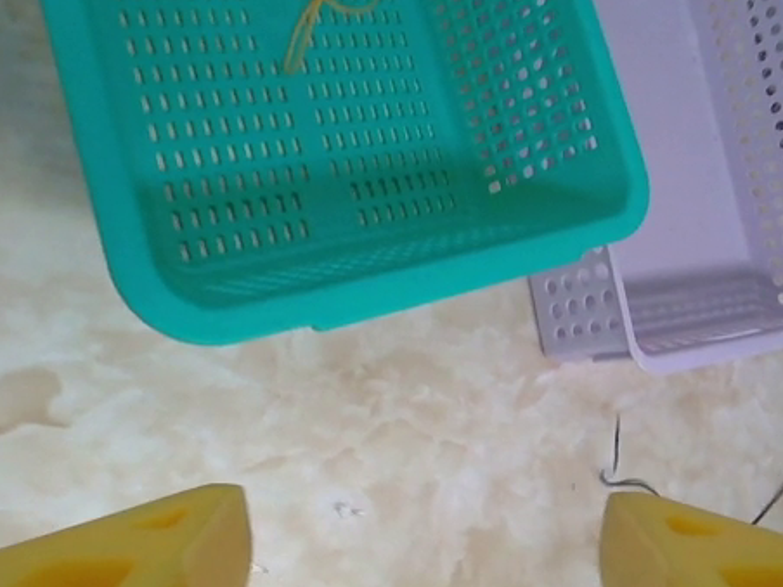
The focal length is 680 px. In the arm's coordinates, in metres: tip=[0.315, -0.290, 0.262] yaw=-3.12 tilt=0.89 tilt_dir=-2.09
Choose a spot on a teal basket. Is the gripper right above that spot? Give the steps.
Teal basket: at (399, 269)
Where the gripper would land: (122, 479)
Offset right in the image ≈ 0.077 m
Offset up in the image ≈ 0.082 m
Image right, in the arm's axes = (cos(yaw), sin(yaw)) = (cos(-3.12), sin(-3.12)) = (-1.000, -0.022)
Image up, in the arm's axes = (-sin(yaw), cos(yaw)) = (0.022, -1.000)
Move = offset right * image right + offset up * image up = 0.077 * (-1.000, -0.022) + 0.082 * (0.022, -1.000) = (-0.075, -0.084) m
Goal = tip + move = (0.315, -0.290) + (-0.075, -0.084) = (0.240, -0.374) m
Distance to move = sqrt((-0.075)^2 + (-0.084)^2) = 0.113 m
Lined up (within 0.02 m)? 0.113 >= 0.02, so no
